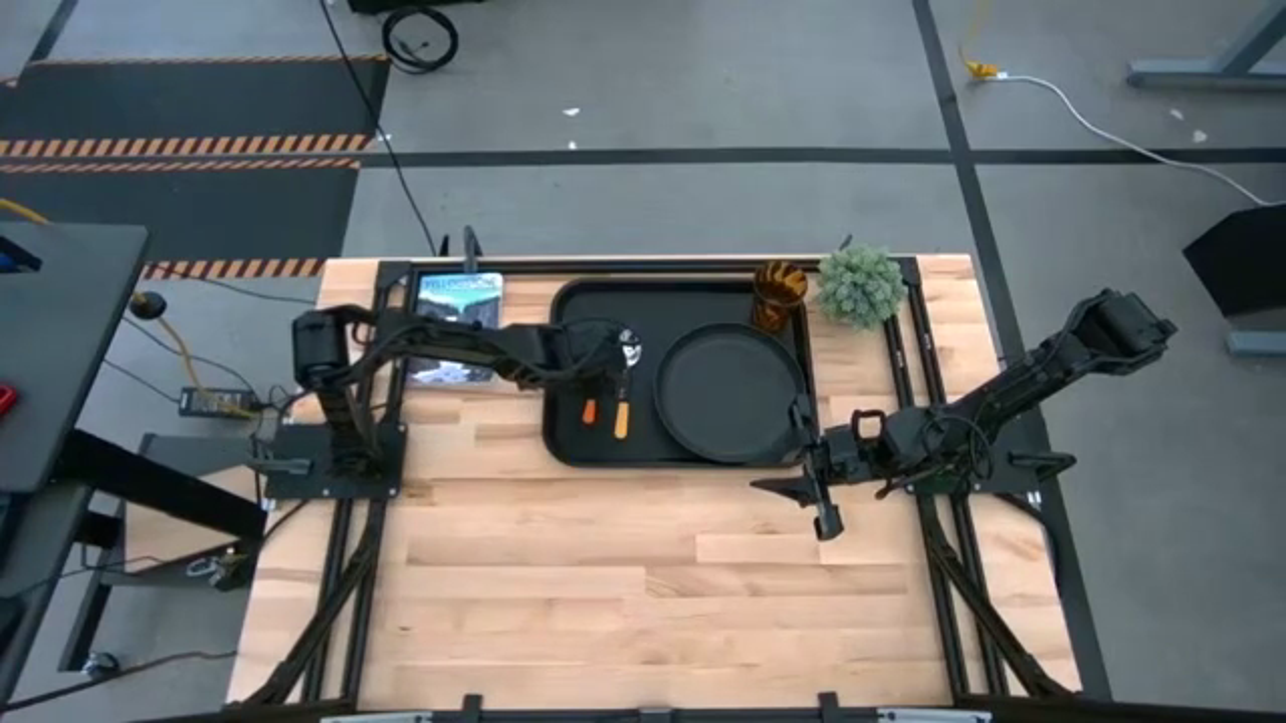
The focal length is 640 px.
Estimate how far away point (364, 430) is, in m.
0.91
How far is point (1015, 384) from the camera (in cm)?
75.7
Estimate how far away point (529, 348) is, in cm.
82.6
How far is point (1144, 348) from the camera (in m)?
0.71
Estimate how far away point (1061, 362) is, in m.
0.72
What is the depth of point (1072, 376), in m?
0.72
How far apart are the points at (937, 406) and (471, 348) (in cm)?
58.8
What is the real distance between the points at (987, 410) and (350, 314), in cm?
76.5
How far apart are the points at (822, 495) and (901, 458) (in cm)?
10.4
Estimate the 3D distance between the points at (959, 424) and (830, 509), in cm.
19.8
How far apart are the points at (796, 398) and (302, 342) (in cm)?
58.8
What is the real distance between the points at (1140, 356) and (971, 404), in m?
0.18
